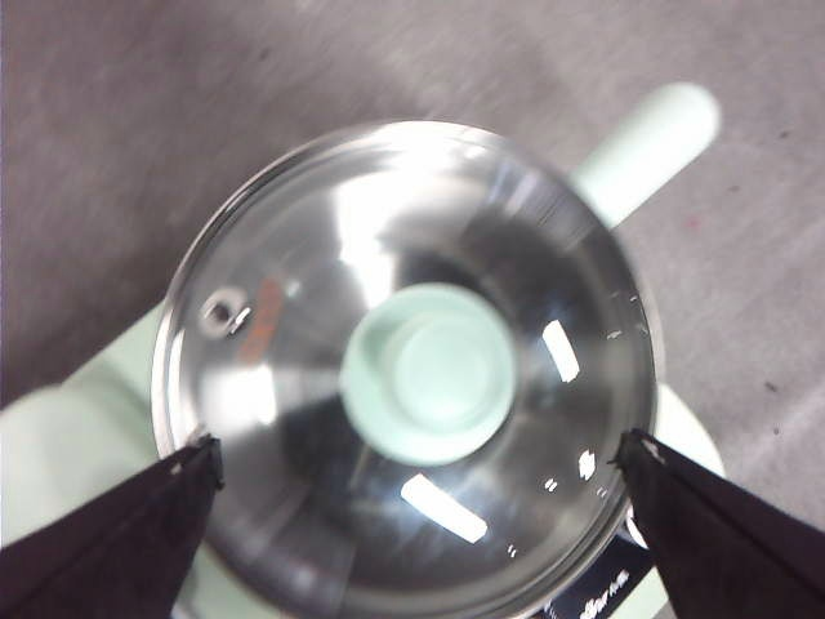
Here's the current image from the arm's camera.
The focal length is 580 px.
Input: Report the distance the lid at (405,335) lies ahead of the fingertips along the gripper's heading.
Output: 26 mm
